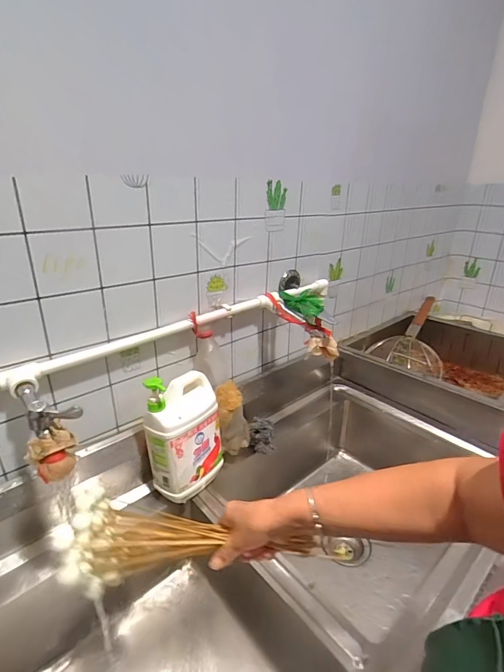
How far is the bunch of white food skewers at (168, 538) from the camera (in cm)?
51.9
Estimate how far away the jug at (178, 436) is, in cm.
73.5
